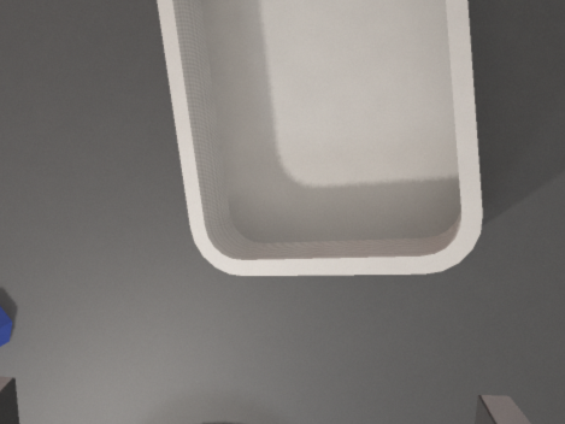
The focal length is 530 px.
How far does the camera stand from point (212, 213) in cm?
25.3

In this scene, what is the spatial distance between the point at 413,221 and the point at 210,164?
0.323 feet

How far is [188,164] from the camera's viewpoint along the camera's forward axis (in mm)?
240

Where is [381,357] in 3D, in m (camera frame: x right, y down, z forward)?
(0.048, 0.071, 0.265)

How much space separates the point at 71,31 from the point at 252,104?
0.112 metres

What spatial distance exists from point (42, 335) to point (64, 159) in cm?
11.4

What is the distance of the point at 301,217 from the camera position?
0.849 ft

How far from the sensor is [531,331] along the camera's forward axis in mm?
240

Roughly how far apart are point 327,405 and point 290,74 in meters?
0.169

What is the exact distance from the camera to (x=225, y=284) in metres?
0.284

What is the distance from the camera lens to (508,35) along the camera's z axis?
0.216 metres

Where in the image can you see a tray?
[321, 81]

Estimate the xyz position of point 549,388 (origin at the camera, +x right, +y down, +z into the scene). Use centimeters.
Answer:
(11.9, 7.8, 24.3)

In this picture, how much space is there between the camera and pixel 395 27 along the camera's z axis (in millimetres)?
226

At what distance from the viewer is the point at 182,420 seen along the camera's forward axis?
0.312 m
